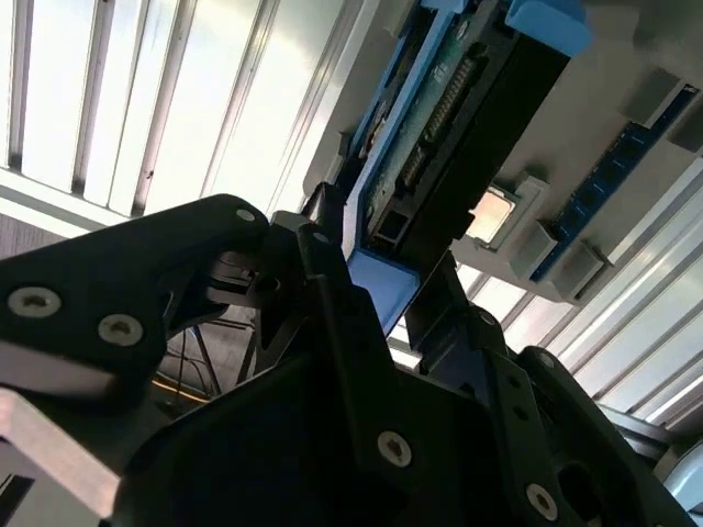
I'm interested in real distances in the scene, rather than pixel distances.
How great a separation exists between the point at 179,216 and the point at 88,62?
0.710ft

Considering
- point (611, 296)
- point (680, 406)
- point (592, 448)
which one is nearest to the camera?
point (592, 448)

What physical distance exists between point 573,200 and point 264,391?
255mm

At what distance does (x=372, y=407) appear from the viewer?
0.226ft

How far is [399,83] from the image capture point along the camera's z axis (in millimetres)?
184

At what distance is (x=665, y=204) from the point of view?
0.925ft

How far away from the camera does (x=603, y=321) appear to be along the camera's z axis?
0.333 meters

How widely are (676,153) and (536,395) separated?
0.230 m

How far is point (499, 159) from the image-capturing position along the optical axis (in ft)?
0.366

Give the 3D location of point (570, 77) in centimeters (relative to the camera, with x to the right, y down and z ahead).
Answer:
(12.0, -10.0, 23.4)

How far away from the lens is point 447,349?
0.116m

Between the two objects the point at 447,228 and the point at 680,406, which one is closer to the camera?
the point at 447,228

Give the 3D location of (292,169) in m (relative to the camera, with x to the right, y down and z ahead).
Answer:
(-0.036, -0.058, 0.278)

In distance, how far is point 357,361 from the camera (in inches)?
3.02

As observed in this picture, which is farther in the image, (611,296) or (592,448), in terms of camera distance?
(611,296)

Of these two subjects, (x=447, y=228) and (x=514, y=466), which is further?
(x=447, y=228)

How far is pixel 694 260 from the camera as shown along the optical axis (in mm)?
303

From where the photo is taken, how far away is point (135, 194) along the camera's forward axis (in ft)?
0.955

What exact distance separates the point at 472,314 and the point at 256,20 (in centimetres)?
20.3

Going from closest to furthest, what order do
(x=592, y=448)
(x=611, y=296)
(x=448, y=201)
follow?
(x=592, y=448)
(x=448, y=201)
(x=611, y=296)

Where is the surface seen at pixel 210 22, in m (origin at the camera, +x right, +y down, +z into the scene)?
(-0.076, -0.130, 0.235)

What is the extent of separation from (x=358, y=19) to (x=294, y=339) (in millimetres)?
202

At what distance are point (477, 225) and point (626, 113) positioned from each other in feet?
0.332
